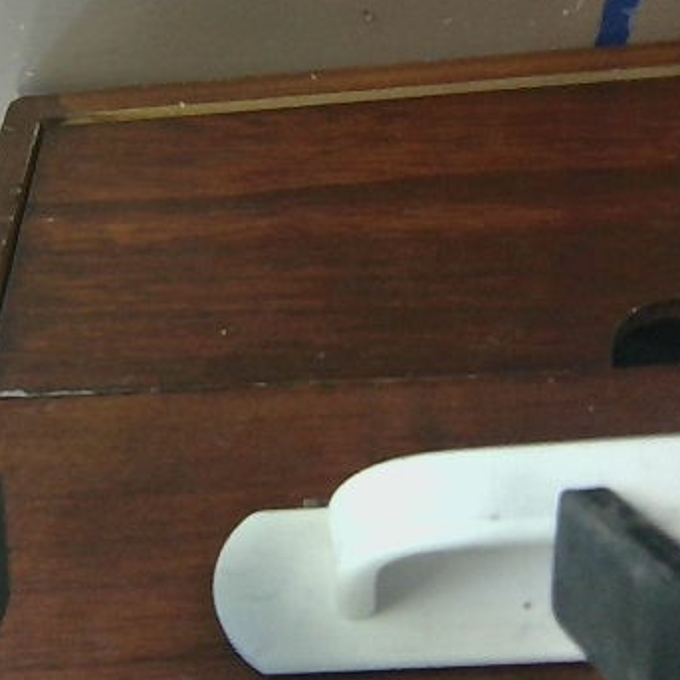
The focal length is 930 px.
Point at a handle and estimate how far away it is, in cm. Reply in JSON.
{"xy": [516, 564], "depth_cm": 15.7}
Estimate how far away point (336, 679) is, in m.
0.160
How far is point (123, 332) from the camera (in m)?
0.221
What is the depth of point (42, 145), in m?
0.274
